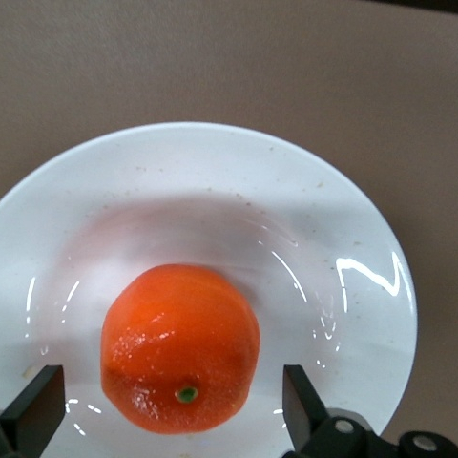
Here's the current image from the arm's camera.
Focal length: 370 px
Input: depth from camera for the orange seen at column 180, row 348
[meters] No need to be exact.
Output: Approx. 0.15 m.
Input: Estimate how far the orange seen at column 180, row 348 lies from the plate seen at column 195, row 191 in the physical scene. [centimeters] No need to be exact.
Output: Approx. 7 cm.
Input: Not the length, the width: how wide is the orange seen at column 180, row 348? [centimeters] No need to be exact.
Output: Approx. 7 cm.
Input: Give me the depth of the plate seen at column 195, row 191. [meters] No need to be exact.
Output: Approx. 0.17 m.
